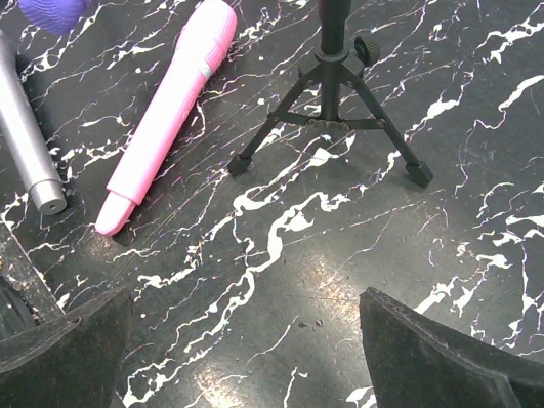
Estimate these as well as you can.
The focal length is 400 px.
my fingertips and the glittery purple microphone at column 56, row 13: how far apart? (Unit: mm) Roughly is fine. Tell me briefly. -> Distance is 297 millimetres.
my fingertips and the pink microphone at column 207, row 34: how far apart? (Unit: mm) Roughly is fine. Tell me briefly. -> Distance is 294 millimetres.
